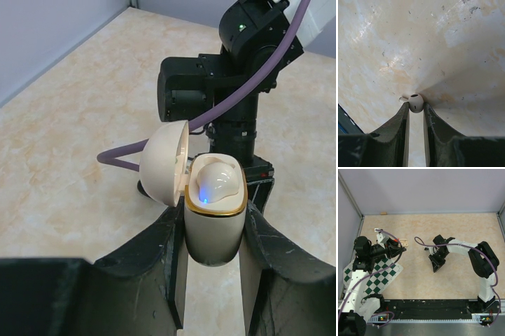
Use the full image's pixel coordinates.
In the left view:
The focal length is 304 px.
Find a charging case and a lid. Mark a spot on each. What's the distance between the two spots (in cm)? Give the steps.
Charging case: at (213, 234), depth ≈ 10.1 cm
Lid: at (163, 171), depth ≈ 10.2 cm
Gap across the image ≈ 2.7 cm
Depth gap = 10.2 - 10.1 = 0.1 cm
Straight-line distance = √(gap across the image² + depth gap²) = √(2.7² + 0.1²) = 2.7 cm
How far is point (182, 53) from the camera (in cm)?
73.1
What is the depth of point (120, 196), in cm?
47.4
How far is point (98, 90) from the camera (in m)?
0.628
